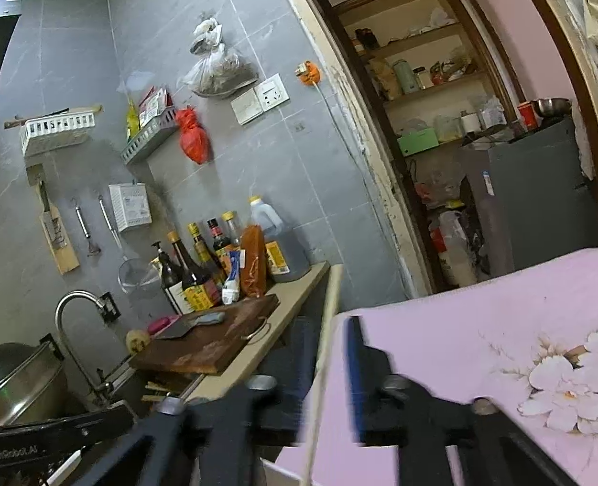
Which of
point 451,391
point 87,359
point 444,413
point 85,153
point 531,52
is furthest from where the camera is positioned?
point 531,52

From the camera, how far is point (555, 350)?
20.5cm

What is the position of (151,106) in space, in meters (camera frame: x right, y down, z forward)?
(-0.493, -0.448, 0.808)

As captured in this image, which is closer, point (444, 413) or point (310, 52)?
point (444, 413)

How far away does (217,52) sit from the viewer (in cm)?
67.4

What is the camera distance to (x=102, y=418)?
5.18 inches

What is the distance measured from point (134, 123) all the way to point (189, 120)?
0.239 metres

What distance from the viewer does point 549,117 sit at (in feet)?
2.566

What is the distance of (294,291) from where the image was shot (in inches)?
28.22

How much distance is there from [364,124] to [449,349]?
578 mm

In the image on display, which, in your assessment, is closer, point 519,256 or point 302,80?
point 302,80

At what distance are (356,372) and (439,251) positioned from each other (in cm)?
161.9

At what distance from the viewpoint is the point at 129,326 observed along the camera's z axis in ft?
2.554

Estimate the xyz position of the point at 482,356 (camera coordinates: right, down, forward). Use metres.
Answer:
(0.203, 0.127, 0.265)

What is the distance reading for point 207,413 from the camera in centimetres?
6.8

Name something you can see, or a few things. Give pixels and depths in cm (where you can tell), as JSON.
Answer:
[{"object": "chopstick", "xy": [318, 387]}, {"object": "flowered pink cloth", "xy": [487, 344], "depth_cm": 27.6}]

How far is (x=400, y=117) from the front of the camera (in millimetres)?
1797

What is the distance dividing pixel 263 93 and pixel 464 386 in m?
0.797
